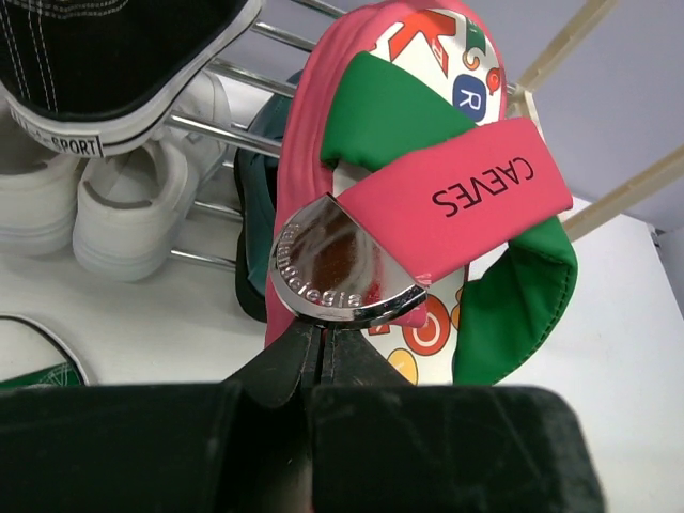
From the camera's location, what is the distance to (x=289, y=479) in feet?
0.205

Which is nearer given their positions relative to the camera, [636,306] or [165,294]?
[165,294]

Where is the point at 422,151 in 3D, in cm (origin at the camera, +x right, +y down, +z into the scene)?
(2.6, -3.7, 13.8)

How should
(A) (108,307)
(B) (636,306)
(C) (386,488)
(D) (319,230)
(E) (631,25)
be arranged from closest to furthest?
(C) (386,488)
(D) (319,230)
(A) (108,307)
(E) (631,25)
(B) (636,306)

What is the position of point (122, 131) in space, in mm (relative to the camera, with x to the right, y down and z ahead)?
(-104, -61, 194)

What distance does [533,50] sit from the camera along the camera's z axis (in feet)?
1.691

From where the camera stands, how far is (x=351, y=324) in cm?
11.1

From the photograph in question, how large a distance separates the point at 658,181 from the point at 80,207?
1.261 ft

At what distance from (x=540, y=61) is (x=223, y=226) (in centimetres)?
34.4

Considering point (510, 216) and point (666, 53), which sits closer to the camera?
point (510, 216)

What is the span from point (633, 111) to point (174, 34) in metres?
0.609

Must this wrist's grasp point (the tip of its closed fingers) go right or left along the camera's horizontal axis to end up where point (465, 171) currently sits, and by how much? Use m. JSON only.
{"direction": "right", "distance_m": 0.045}

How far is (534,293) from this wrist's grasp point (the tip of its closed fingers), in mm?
83

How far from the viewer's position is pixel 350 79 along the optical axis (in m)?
0.150

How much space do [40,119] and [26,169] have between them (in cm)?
12.3

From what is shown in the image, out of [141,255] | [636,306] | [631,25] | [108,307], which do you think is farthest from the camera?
[636,306]

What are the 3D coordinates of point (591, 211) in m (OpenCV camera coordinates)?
(0.179, -0.037, 0.301)

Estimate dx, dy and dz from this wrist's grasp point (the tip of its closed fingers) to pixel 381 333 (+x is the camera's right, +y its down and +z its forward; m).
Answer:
(0.020, 0.012, 0.014)

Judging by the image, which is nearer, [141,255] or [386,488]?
[386,488]

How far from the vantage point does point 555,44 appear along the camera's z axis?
0.375 metres

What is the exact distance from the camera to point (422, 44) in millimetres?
175

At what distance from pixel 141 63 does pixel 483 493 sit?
219 millimetres

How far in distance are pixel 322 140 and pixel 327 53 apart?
0.127 ft

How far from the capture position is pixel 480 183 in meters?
0.137

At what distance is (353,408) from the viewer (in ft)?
0.105

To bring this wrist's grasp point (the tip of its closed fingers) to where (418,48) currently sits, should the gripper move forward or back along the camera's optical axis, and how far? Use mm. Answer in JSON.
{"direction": "forward", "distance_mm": 24}

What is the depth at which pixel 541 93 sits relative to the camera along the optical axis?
1.828 ft
